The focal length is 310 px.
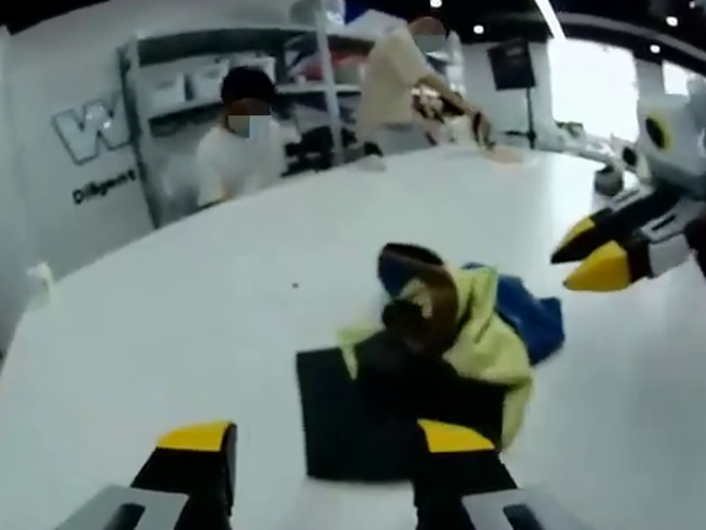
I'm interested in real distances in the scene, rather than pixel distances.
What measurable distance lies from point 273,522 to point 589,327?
489mm

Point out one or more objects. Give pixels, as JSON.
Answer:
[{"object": "white table", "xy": [145, 334]}]

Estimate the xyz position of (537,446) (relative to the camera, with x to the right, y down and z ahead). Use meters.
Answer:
(0.183, 0.166, 0.217)

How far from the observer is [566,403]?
25.6 cm

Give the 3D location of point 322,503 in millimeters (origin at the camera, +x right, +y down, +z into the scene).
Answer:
(-21, 194, 197)

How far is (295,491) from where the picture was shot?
0.686ft

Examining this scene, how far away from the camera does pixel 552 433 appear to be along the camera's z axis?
0.226m

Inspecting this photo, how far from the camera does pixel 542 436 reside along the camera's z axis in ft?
0.745

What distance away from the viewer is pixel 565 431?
0.735 ft

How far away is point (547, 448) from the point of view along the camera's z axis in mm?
212

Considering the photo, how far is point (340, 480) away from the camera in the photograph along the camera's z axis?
217 millimetres

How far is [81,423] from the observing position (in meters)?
0.259
